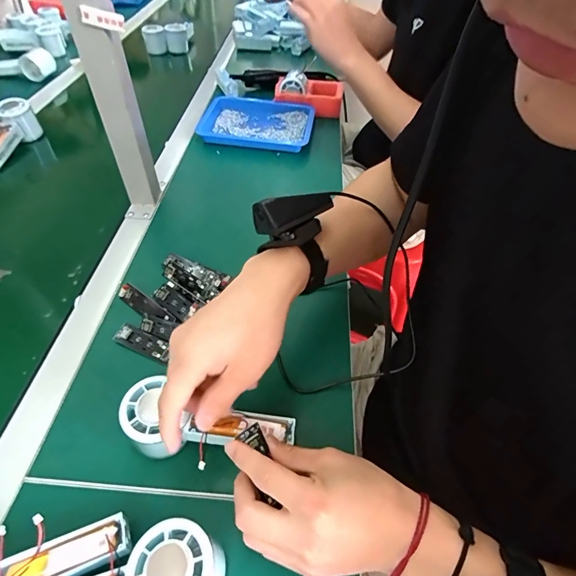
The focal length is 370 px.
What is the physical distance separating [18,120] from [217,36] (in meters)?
1.777

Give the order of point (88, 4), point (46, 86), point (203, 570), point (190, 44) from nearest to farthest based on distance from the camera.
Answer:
point (203, 570), point (88, 4), point (46, 86), point (190, 44)

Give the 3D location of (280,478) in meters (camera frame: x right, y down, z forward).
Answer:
(-0.005, 0.134, 0.259)

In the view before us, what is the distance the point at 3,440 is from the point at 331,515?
12.54 inches

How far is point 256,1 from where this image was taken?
1194 millimetres

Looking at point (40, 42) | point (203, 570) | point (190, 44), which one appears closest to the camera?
point (203, 570)

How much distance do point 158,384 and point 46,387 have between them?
0.503 ft

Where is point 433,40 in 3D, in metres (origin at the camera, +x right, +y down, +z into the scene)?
(0.215, -0.366, 0.545)

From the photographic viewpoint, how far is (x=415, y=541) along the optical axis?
25.3cm

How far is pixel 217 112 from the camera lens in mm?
775

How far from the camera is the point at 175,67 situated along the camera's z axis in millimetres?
1069

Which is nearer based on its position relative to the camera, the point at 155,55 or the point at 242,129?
the point at 242,129

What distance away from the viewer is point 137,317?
43.8cm

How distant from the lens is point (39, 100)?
80.7cm

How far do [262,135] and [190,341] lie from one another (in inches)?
22.99

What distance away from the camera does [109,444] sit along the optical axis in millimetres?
353

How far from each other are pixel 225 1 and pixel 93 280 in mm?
2144

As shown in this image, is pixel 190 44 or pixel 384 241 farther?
pixel 190 44

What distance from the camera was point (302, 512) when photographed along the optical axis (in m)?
0.241

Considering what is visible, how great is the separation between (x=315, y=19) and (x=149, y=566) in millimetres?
715

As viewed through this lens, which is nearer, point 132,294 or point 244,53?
point 132,294

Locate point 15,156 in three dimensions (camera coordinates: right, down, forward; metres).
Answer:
(-0.500, -0.242, 0.678)

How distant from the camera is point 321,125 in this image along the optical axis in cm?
77.5
